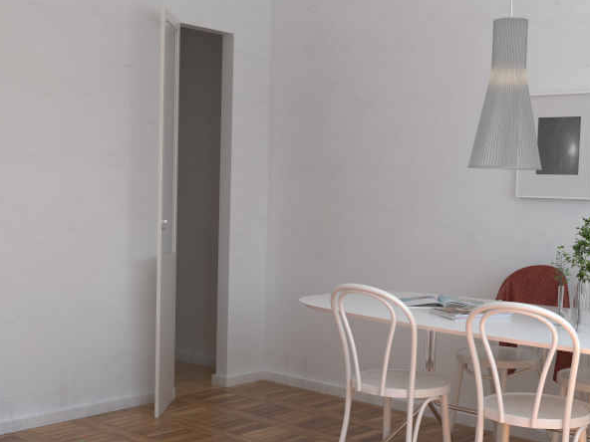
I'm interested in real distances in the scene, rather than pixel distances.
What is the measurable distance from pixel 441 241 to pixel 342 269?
734mm

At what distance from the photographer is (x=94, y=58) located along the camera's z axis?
4.77 meters

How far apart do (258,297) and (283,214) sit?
1.86ft

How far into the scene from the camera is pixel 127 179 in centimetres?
496

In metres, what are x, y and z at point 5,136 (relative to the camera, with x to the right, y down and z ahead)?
(-1.41, -0.41, 4.41)

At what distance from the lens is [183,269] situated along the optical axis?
6.36 m

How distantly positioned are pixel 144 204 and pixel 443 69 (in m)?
1.84

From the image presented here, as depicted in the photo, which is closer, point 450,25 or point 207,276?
point 450,25

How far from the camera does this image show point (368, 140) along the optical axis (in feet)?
17.1

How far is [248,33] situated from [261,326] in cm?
187

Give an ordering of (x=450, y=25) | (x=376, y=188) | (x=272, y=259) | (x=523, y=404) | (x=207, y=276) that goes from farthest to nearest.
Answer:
(x=207, y=276) > (x=272, y=259) > (x=376, y=188) > (x=450, y=25) > (x=523, y=404)

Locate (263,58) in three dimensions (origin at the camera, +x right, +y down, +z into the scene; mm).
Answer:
(-198, -1038, 5692)

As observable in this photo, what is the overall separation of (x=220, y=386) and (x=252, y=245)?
0.92 metres

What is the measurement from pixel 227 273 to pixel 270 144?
0.89 metres

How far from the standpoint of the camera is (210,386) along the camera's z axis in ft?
18.3

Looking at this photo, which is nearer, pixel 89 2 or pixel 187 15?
pixel 89 2

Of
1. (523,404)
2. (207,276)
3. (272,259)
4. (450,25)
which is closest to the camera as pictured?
(523,404)

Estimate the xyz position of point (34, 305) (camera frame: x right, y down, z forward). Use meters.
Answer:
(-1.33, 0.43, 4.56)

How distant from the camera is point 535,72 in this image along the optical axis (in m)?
4.48

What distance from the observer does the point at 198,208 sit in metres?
6.24

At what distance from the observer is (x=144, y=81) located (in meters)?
5.01

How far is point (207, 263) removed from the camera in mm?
6182
